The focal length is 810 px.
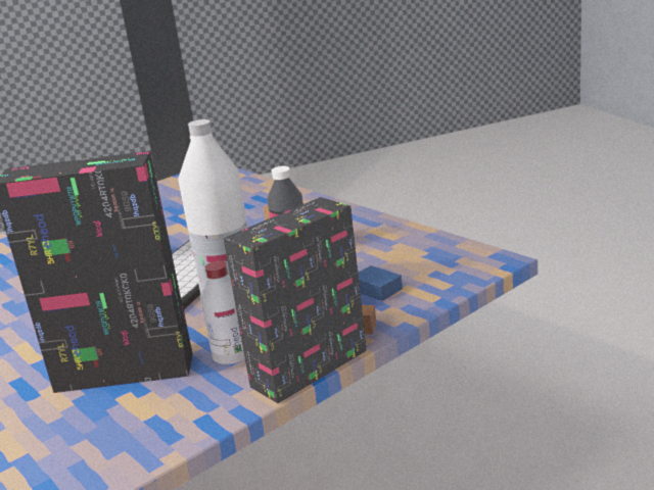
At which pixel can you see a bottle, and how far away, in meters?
(221,315), 1.115 meters

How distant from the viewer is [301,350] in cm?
105.0

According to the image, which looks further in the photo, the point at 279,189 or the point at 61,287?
the point at 279,189

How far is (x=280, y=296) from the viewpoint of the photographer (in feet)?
3.288

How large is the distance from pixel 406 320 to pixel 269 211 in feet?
1.140

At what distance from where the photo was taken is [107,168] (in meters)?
1.004

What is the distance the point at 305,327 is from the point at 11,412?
417 millimetres

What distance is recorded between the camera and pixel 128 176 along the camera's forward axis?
1.008 meters

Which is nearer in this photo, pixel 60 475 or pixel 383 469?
pixel 60 475

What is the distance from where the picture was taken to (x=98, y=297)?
3.517 ft

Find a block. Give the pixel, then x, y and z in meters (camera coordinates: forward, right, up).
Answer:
(379, 283), at (1.266, 0.082, -0.060)

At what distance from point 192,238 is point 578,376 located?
4.699 ft

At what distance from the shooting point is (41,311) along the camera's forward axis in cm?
107.6

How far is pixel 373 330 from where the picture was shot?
1.183 metres

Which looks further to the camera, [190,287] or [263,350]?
[190,287]

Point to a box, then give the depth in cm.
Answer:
(296,296), 102.1 cm

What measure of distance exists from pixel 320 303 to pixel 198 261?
0.815 feet

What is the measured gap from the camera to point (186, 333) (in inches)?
45.30

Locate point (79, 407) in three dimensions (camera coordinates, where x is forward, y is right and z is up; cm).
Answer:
(108.7, -33.1, -21.8)

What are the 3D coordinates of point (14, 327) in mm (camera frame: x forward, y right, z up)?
(1326, -508, -134)
